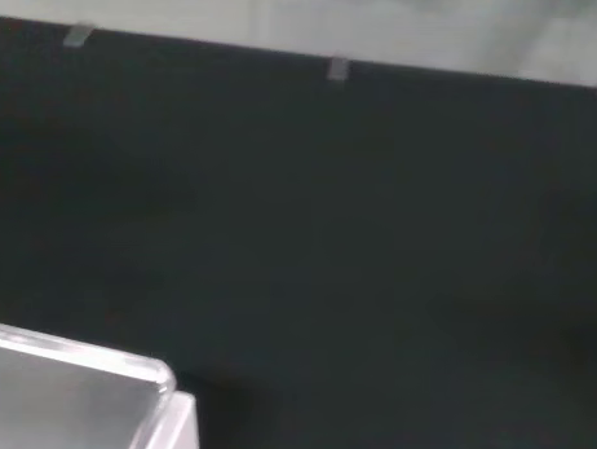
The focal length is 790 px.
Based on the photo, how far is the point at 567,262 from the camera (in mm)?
596

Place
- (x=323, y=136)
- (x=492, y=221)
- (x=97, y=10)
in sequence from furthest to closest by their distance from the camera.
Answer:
1. (x=97, y=10)
2. (x=323, y=136)
3. (x=492, y=221)

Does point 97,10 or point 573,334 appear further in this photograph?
point 97,10

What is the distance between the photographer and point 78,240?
57.9cm

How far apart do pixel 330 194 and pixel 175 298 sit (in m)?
0.164

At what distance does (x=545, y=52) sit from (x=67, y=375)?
767 millimetres

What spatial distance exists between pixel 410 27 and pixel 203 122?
0.394 meters

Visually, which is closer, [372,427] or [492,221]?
[372,427]

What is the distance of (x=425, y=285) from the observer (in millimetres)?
567

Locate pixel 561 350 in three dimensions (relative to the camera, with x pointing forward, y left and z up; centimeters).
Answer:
(53.0, -17.8, -8.5)

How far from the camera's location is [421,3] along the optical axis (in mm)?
965

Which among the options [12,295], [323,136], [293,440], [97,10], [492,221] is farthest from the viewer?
[97,10]

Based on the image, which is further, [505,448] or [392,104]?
[392,104]

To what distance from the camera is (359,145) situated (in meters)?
0.692

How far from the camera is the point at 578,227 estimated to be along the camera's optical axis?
24.73 inches

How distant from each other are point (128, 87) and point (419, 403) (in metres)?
0.412

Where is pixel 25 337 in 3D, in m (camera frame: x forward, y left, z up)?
(0.418, 0.143, -0.059)

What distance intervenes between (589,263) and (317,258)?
20.8 cm

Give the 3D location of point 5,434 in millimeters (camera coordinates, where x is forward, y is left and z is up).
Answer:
(377, 138, -99)

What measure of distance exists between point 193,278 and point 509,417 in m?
0.232

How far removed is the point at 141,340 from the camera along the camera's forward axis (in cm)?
51.3

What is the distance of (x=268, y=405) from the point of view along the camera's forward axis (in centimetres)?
48.1

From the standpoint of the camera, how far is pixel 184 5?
101.8 centimetres
